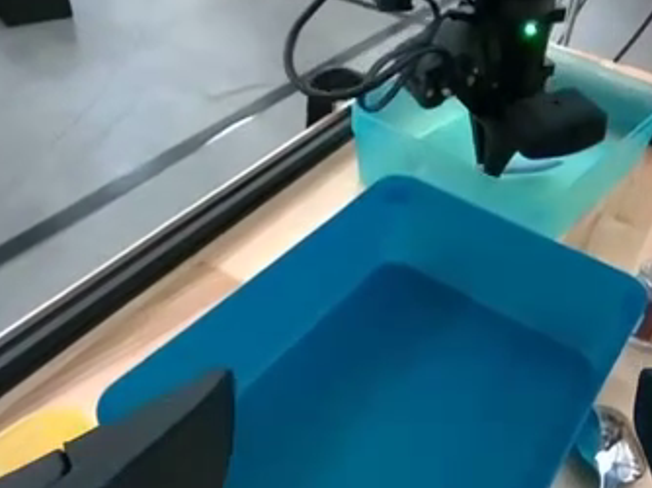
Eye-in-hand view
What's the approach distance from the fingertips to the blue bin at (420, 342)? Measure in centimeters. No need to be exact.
28
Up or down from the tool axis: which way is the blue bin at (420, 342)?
down
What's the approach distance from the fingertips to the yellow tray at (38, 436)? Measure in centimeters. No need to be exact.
13
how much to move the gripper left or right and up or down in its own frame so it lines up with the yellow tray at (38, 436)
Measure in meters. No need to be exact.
left by 0.16 / down by 0.10
